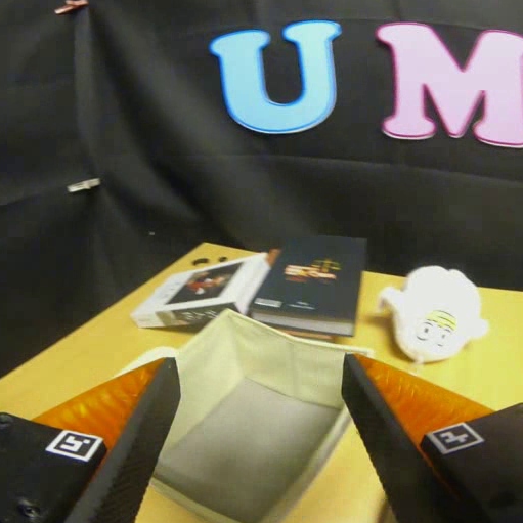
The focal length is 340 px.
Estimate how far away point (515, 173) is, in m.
0.593
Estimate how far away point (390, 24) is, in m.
0.572
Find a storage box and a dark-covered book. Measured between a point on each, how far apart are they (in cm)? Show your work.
Storage box: at (253, 428), depth ≈ 37.3 cm
Dark-covered book: at (314, 282), depth ≈ 52.9 cm
Offset across the image ≈ 22.7 cm
Depth offset = 52.9 − 37.3 = 15.6 cm
Distance = √(offset across the image² + depth offset²) = √(22.7² + 15.6²) = 27.5 cm
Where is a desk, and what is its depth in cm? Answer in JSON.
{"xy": [519, 366], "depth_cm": 38.9}
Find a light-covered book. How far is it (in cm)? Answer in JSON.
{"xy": [200, 293], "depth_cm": 58.4}
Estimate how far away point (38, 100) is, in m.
0.783
